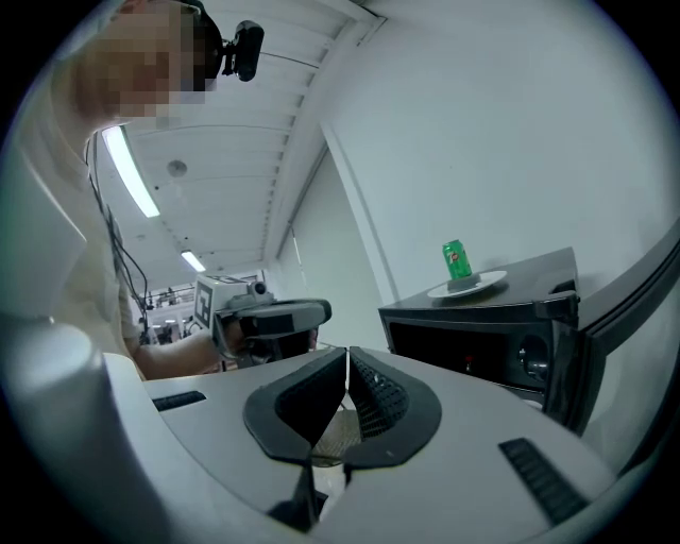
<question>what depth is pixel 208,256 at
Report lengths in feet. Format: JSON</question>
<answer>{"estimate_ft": 9.5}</answer>
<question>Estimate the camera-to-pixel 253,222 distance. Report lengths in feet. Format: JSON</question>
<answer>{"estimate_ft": 8.6}</answer>
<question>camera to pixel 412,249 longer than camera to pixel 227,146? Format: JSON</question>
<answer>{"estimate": false}</answer>
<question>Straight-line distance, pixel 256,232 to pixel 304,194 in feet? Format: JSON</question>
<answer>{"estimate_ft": 5.3}</answer>
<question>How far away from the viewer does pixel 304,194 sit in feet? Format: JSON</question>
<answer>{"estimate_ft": 6.4}</answer>
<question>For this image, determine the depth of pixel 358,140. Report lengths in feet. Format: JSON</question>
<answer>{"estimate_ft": 2.7}</answer>
